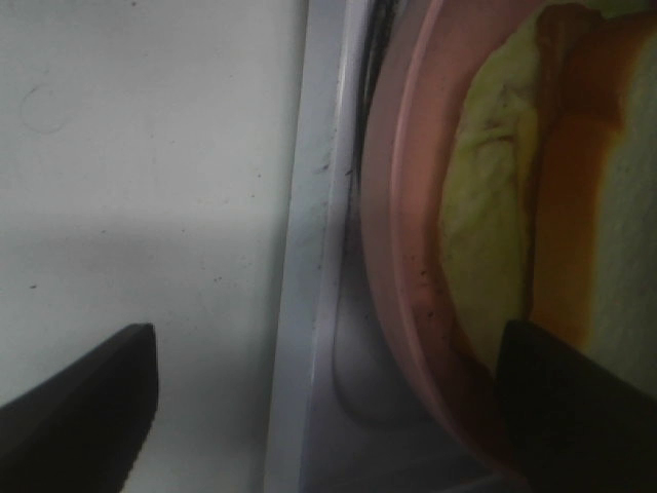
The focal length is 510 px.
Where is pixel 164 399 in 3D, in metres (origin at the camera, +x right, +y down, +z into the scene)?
(-0.064, 0.067, 0.201)

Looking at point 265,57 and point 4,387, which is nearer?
point 4,387

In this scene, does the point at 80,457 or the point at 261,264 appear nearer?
the point at 80,457

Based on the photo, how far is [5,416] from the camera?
0.257 ft

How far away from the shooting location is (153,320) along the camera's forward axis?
196mm

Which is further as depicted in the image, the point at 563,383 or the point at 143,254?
the point at 143,254

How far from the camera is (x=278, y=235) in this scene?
21.6 centimetres

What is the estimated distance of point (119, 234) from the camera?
0.186 metres

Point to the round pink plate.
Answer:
(406, 257)

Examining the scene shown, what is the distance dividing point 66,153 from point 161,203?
35mm

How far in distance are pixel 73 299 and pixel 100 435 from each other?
0.103m

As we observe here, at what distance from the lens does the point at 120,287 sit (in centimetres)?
18.8

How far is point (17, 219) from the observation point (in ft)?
0.558

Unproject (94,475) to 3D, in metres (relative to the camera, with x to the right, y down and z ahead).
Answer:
(-0.040, 0.043, 0.090)

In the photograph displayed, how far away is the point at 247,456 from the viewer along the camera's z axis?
0.731ft

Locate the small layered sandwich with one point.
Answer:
[492, 205]

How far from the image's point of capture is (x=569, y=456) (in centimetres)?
9.3

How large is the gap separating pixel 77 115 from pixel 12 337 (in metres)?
0.077

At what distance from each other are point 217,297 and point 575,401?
0.480ft
